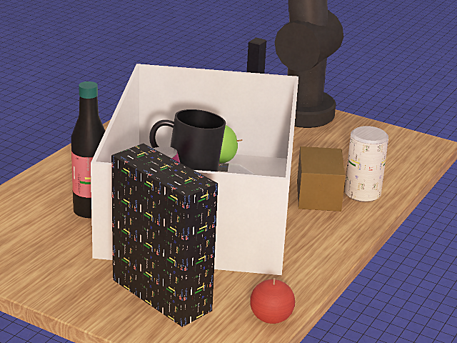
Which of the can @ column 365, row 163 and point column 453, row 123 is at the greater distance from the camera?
Probably point column 453, row 123.
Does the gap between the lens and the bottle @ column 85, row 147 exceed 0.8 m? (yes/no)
Yes.
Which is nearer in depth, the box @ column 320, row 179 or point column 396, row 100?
The box @ column 320, row 179 sits closer.
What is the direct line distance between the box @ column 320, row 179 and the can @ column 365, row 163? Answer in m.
It's about 0.09 m.
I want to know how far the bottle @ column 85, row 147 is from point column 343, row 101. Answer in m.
Around 2.34 m, point to point.
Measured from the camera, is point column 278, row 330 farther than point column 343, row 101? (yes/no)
No.
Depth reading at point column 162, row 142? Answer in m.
It's about 1.95 m away.
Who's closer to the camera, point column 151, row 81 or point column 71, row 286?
Point column 71, row 286 is in front.
